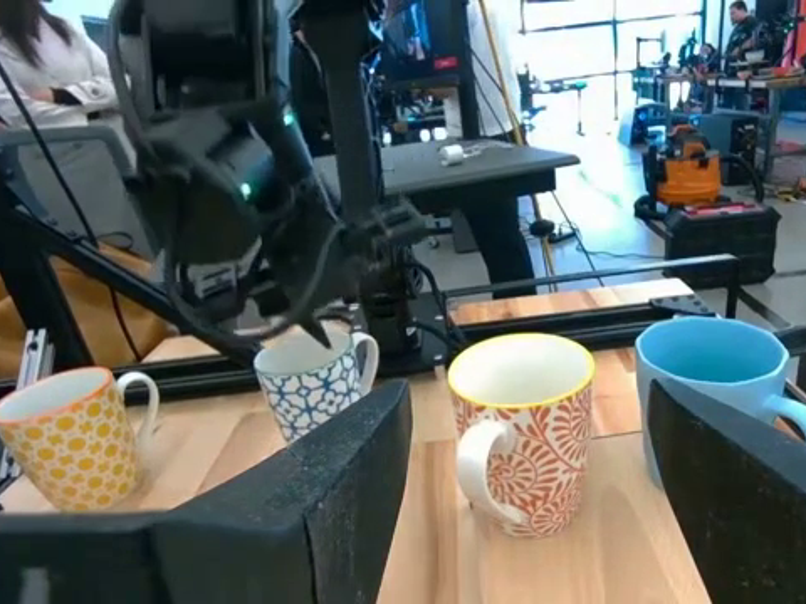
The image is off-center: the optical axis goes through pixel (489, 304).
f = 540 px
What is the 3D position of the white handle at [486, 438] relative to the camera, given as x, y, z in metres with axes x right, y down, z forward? (0.000, 0.071, 0.283)
